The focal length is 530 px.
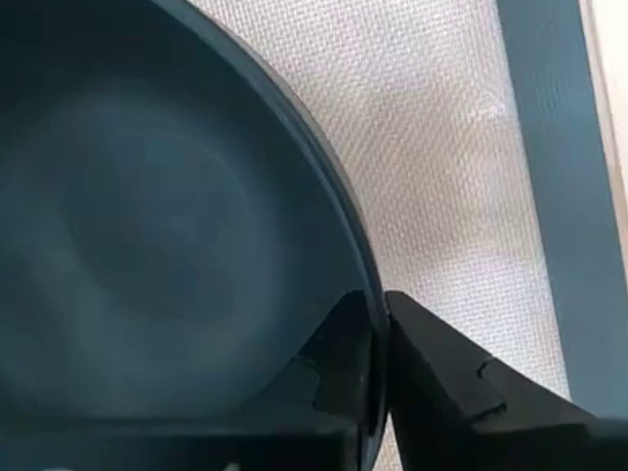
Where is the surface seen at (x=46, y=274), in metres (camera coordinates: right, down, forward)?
(-0.076, 0.011, 0.151)

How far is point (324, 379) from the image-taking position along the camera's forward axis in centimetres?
6.9

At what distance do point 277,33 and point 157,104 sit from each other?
5.4cm

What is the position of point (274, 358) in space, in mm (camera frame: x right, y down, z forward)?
(-11, 33, 143)

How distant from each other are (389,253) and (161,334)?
7.7 centimetres

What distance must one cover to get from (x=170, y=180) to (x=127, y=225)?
0.061 feet

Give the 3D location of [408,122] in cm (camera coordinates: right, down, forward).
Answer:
(3.1, -3.7, 16.8)

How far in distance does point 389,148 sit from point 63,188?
0.322 ft

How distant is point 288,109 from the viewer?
3.33 inches

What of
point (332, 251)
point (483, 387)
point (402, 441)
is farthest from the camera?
point (332, 251)

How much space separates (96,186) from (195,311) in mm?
44

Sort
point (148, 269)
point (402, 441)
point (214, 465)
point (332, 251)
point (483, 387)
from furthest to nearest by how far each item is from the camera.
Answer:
1. point (148, 269)
2. point (332, 251)
3. point (402, 441)
4. point (483, 387)
5. point (214, 465)

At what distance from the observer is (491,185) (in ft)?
0.554

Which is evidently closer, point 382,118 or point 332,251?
point 332,251

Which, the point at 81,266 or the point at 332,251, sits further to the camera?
the point at 81,266

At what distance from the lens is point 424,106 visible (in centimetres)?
16.7

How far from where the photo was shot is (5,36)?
11.9 cm

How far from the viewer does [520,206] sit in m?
0.169

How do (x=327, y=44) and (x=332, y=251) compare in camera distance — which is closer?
(x=332, y=251)

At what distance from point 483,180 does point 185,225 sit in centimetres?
9.5

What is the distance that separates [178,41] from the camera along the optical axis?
4.59 inches

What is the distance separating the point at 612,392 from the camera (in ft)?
0.579

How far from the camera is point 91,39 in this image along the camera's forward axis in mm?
121
